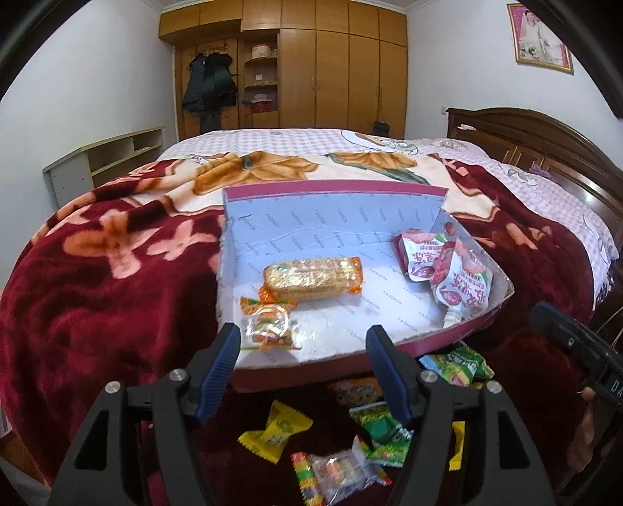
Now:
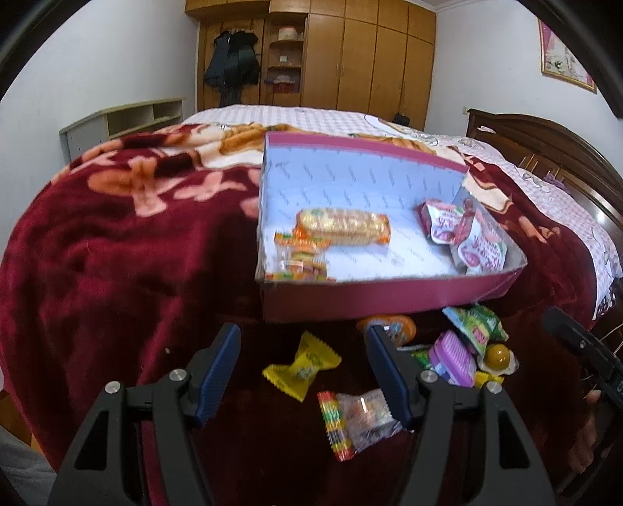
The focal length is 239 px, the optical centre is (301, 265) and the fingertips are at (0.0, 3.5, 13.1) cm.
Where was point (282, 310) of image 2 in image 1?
[250, 385]
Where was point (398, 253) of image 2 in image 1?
[372, 301]
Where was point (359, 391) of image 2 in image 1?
[331, 451]
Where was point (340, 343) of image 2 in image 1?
[311, 406]
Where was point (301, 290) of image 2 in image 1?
[264, 372]
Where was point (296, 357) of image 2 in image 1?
[267, 425]
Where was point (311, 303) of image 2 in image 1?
[275, 380]
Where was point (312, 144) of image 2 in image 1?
[272, 194]
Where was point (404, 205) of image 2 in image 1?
[381, 238]
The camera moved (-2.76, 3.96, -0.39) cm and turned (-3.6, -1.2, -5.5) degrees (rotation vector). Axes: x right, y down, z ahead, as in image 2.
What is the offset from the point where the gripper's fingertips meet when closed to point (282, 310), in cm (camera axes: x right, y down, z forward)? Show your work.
Match in image 1: (250, 385)
Lens distortion: too large to triangulate
Depth by eye ≈ 15.8 cm
Right of the camera = (x - centre x) × depth / focal length = (282 - 301) × 15.8 / 239 = -1.3 cm
Down from the camera = (y - centre y) × depth / focal length = (310 - 265) × 15.8 / 239 = 3.0 cm
Offset = (right, down, depth) - fingertips = (-1.3, 3.0, 15.8) - (0.0, 3.5, 13.1) = (-1.3, -0.5, 2.7) cm
Between the fingers? no
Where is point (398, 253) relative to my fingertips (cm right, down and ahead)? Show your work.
Match in image 1: (372, 301)
Lens distortion: small
Without the rotation = (372, 301) rotated by (3.6, 1.2, 5.5) degrees = (374, 293)
Disparity in y = 293 - 253 = 40 px
Pixels from centre = 293 - 265 = 28 px
Depth = (focal length × move down - pixels from centre × move ahead) / disparity = (239 × 3.96 - 28 × (-0.39)) / 40 = (946.44 - (-10.92)) / 40 = 957.36 / 40 = 23.9 cm
Right of the camera ≈ 10.3 cm
Down from the camera ≈ -1.3 cm
Offset = (right, down, depth) - fingertips = (10.3, -1.3, 23.9) - (0.0, 3.5, 13.1) = (10.3, -4.8, 10.8) cm
Between the fingers? no
